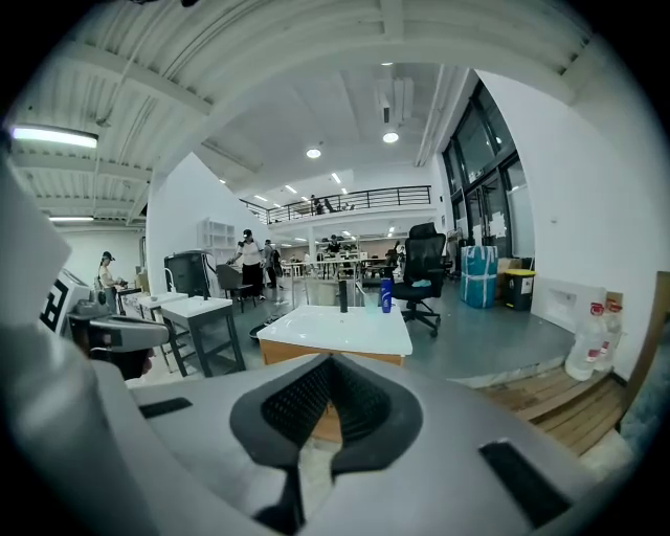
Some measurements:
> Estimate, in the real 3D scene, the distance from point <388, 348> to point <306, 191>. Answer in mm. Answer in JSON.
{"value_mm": 7652}
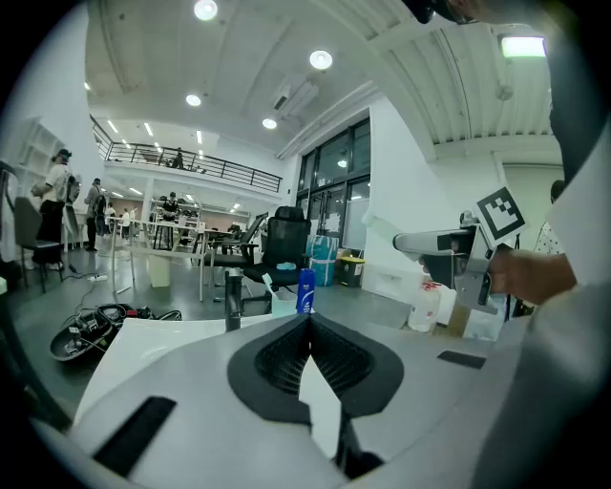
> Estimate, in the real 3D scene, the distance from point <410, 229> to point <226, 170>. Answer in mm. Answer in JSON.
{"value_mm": 6029}
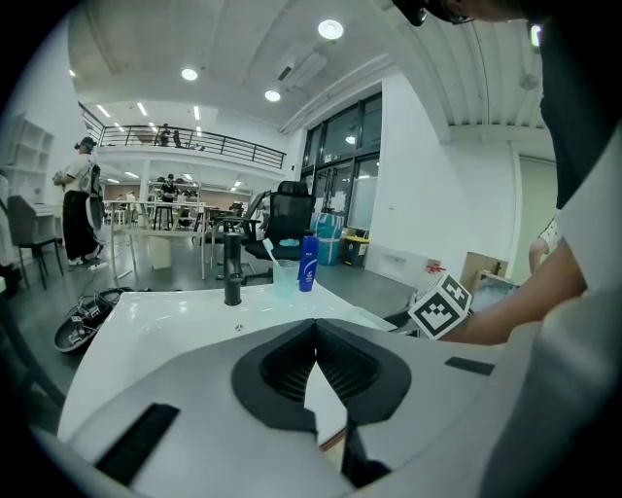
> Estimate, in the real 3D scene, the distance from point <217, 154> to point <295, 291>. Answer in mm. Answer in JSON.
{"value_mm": 5635}
